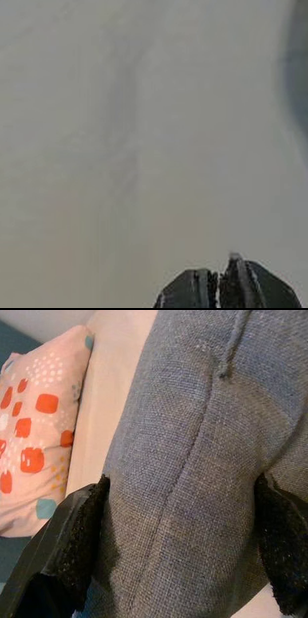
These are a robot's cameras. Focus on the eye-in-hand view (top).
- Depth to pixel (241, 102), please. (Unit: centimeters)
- 27.3 cm.
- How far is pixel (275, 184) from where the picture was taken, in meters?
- 0.240 m.
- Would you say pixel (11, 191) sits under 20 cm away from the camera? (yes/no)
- No.
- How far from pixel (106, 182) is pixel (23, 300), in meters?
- 0.065 m.
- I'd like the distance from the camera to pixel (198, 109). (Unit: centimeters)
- 27.4 cm.
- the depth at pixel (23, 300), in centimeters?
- 22.2 cm.
